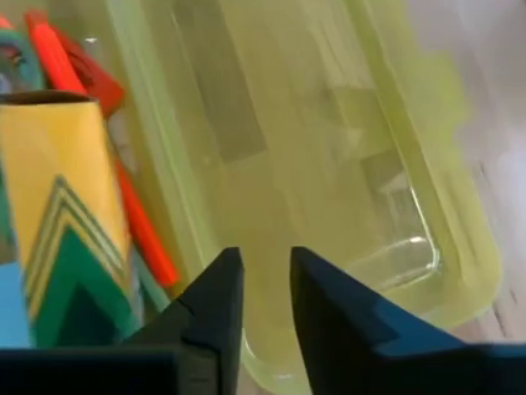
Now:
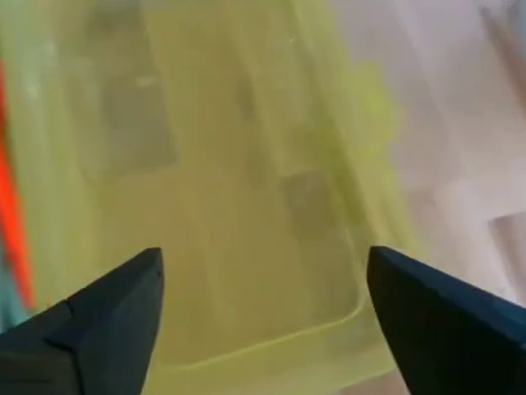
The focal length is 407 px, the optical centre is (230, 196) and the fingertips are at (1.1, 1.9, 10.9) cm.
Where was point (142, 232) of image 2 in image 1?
[246, 213]
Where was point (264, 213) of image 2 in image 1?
[347, 189]
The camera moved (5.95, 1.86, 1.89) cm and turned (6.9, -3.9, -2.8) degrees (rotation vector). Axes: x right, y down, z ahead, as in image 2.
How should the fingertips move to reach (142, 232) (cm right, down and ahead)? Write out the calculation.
Same point in image 1: (246, 213)
Lens distortion: small
Without the rotation = (246, 213) rotated by (-6.9, 3.9, 2.8) degrees = (272, 264)
Shift in x = 272 − 142 = 130 px
Pixels from centre = 272 − 230 = 42 px
Depth = (focal length × move right − pixels from centre × move ahead) / shift = (407 × 5.95 − 42 × 1.89) / 130 = (2421.65 − 79.38) / 130 = 2342.27 / 130 = 18.0 cm
Right of the camera = (x − centre x) × depth / focal length = (142 − 230) × 18.0 / 407 = -3.9 cm
Down from the camera = (y − centre y) × depth / focal length = (232 − 196) × 18.0 / 407 = 1.6 cm
Offset = (right, down, depth) − fingertips = (-3.9, 1.6, 18.0) − (1.1, 1.9, 10.9) = (-5.0, -0.3, 7.1) cm
Between the fingers? no
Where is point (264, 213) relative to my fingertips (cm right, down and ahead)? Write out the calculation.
Same point in image 1: (347, 189)
Lens distortion: small
Without the rotation = (347, 189) rotated by (-6.9, 3.9, 2.8) degrees = (377, 245)
Shift in x = 377 − 264 = 113 px
Pixels from centre = 377 − 230 = 147 px
Depth = (focal length × move right − pixels from centre × move ahead) / shift = (407 × 5.95 − 147 × 1.89) / 113 = (2421.65 − 277.83) / 113 = 2143.82 / 113 = 19.0 cm
Right of the camera = (x − centre x) × depth / focal length = (264 − 230) × 19.0 / 407 = 1.6 cm
Down from the camera = (y − centre y) × depth / focal length = (213 − 196) × 19.0 / 407 = 0.8 cm
Offset = (right, down, depth) − fingertips = (1.6, 0.8, 19.0) − (1.1, 1.9, 10.9) = (0.5, -1.1, 8.1) cm
Between the fingers? no
